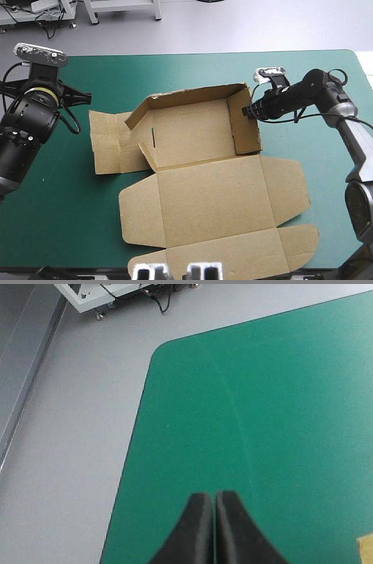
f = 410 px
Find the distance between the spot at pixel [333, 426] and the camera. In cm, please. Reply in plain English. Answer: The distance between the lens and the spot at pixel [333, 426] is 46.3cm.
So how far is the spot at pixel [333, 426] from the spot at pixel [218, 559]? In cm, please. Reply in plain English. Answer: The distance from the spot at pixel [333, 426] to the spot at pixel [218, 559] is 39.9cm.
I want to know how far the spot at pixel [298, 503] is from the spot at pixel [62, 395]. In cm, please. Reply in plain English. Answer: Going straight from the spot at pixel [298, 503] to the spot at pixel [62, 395] covers 188.7cm.
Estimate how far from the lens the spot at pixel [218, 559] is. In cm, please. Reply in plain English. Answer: Measured from the camera, the spot at pixel [218, 559] is 10.0cm away.
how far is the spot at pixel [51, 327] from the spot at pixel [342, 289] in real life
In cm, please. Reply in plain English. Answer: Taking depth into account, the spot at pixel [342, 289] and the spot at pixel [51, 327] are 170.9cm apart.
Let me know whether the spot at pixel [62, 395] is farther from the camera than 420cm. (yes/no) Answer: No
